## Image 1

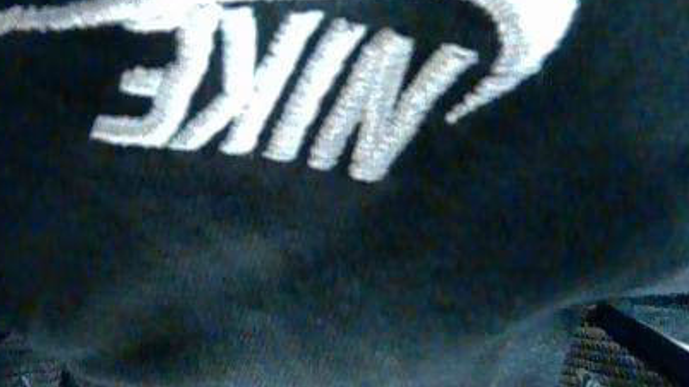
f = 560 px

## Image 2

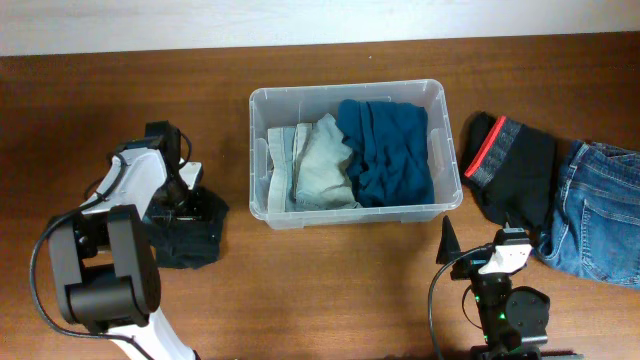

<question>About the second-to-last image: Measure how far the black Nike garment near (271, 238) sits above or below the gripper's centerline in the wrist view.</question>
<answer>up: 25 millimetres</answer>
